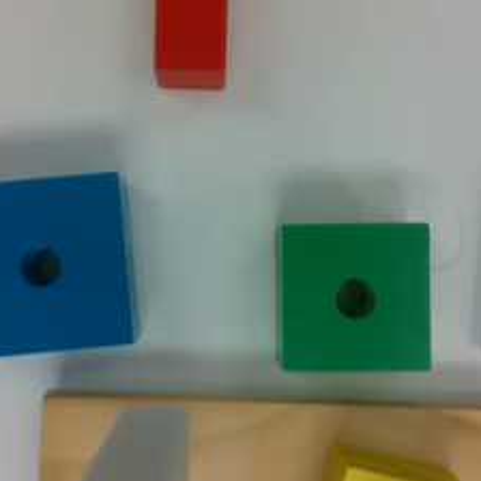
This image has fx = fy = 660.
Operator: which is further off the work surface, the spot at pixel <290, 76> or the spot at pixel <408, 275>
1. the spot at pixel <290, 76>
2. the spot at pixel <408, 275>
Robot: 2.
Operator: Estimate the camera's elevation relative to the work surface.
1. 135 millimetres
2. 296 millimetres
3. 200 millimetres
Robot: 2.
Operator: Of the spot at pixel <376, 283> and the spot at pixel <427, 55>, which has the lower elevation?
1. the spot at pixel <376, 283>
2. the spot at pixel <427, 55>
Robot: 2.
